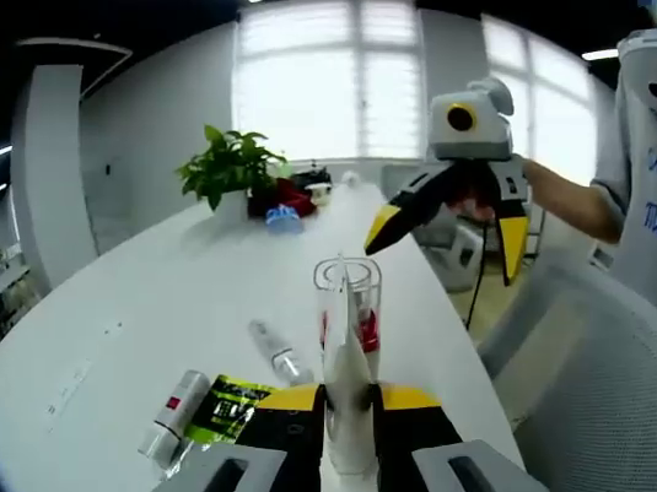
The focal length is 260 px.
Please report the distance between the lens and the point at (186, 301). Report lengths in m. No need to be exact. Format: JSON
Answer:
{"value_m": 0.43}
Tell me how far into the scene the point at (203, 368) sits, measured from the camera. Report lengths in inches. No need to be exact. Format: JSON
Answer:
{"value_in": 11}
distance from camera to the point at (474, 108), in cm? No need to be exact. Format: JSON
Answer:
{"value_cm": 17}
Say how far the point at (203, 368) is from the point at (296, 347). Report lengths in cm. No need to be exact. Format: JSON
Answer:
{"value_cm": 13}
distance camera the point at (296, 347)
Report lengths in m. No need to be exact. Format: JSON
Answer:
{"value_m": 0.31}
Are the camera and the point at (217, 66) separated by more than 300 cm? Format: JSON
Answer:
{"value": false}
